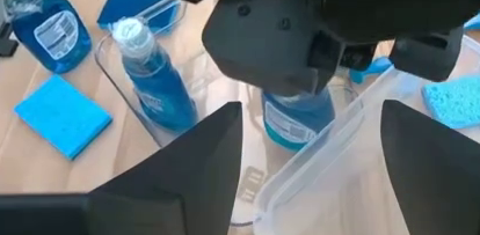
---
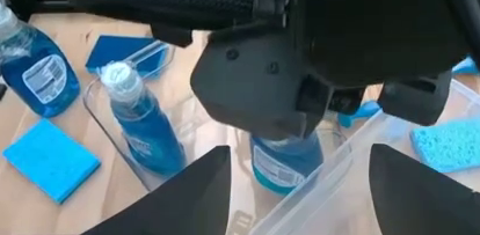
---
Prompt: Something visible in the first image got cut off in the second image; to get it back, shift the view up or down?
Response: down

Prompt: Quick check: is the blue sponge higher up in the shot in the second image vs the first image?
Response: no

